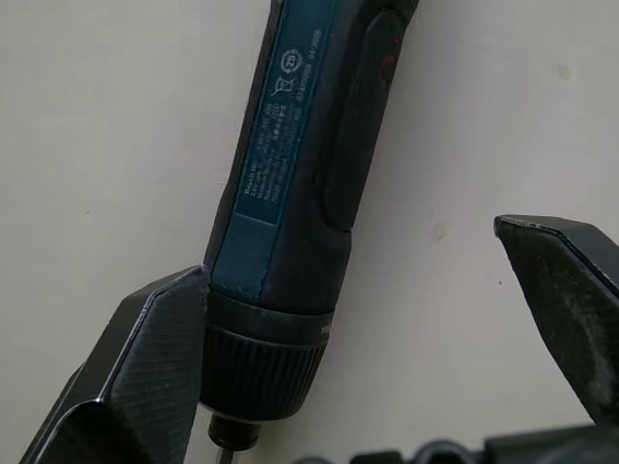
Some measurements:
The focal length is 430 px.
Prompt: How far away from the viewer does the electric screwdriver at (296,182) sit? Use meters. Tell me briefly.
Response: Around 0.104 m.

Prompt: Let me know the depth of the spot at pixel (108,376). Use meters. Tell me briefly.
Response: About 0.062 m.

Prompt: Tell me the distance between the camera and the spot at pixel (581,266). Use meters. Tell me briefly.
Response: Around 0.069 m.

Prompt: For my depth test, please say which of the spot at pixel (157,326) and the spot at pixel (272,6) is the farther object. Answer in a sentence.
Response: I think the spot at pixel (272,6).

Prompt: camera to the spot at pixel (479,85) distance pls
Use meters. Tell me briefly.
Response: Roughly 0.122 m from the viewpoint.

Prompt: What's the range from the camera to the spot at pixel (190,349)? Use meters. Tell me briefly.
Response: Roughly 0.093 m.

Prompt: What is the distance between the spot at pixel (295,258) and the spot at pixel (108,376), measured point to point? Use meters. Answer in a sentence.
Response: The distance is about 0.054 m.

